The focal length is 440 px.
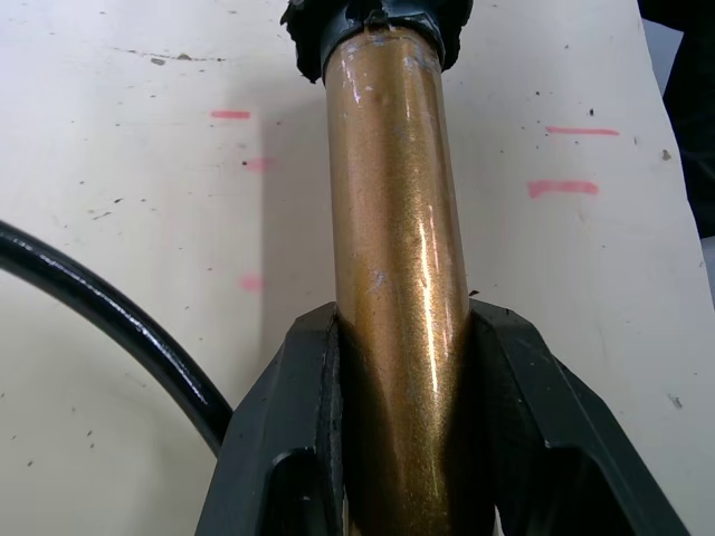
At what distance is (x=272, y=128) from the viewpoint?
133 millimetres

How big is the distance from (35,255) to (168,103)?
3.12 inches

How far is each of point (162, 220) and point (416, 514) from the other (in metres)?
0.097

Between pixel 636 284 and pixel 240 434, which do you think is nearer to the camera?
pixel 240 434

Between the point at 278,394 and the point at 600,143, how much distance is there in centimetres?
13.4

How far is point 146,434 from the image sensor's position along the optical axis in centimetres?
9.5

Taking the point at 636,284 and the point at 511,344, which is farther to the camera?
the point at 636,284

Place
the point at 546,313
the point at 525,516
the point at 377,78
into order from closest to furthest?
the point at 525,516 < the point at 377,78 < the point at 546,313

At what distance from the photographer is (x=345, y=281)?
0.086 meters

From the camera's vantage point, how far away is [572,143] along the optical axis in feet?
0.461

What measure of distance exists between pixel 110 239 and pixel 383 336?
0.276ft

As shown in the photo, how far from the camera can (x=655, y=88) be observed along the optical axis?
15.3cm

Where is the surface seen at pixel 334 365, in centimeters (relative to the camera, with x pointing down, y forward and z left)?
(1.6, 7.3, 0.4)

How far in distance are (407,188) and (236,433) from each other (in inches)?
2.10

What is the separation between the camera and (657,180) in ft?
0.451

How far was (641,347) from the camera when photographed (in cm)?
11.6

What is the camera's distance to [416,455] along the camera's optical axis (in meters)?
0.070

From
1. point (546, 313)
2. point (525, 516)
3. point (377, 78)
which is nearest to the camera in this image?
point (525, 516)

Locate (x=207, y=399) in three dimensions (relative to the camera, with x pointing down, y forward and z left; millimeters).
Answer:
(23, 77, 26)

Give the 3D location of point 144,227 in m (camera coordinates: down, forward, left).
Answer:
(-0.011, 0.120, 0.058)

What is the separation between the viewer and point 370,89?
92mm

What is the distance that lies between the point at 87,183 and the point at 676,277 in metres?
0.171

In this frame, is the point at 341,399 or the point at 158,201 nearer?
the point at 341,399
